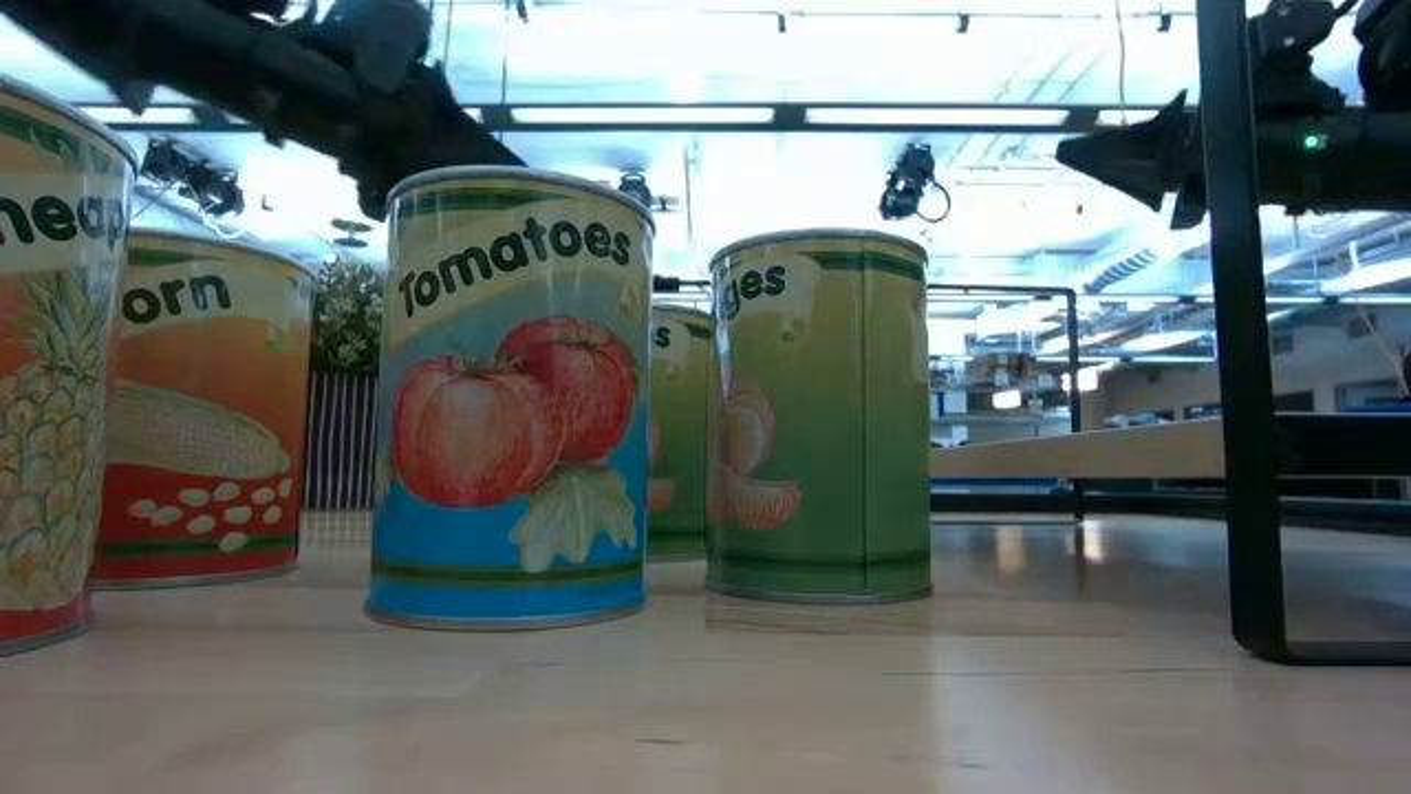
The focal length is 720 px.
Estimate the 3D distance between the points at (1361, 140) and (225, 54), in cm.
62.0
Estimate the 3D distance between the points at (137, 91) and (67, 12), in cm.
4.5
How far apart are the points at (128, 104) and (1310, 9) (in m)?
0.651
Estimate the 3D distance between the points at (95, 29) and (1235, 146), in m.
0.607
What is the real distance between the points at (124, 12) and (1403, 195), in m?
0.709
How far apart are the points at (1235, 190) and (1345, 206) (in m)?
0.055
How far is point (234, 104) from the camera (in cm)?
40.0
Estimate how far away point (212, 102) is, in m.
0.402
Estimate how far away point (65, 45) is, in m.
0.388
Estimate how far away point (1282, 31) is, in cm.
40.4
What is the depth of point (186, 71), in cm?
38.4
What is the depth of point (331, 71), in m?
0.403
